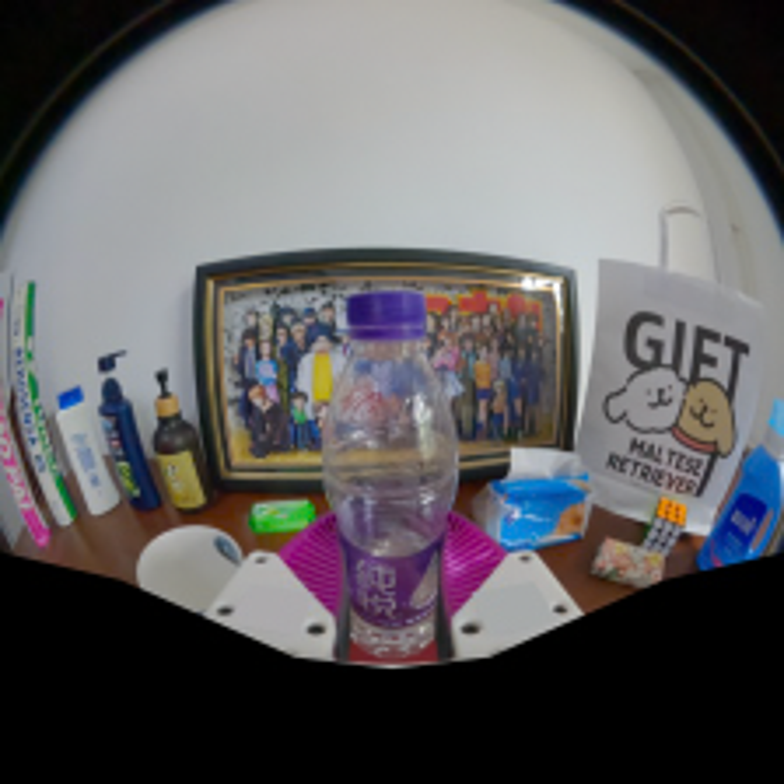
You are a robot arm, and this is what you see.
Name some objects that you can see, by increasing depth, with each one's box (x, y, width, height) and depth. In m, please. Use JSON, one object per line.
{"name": "white cup", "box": [136, 525, 106, 87], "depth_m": 0.172}
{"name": "blue tissue pack", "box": [483, 472, 105, 78], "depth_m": 0.300}
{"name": "brown pump bottle", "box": [154, 371, 60, 140], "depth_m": 0.325}
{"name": "green packet", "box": [248, 500, 67, 32], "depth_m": 0.344}
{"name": "framed group photo", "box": [192, 248, 386, 242], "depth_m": 0.399}

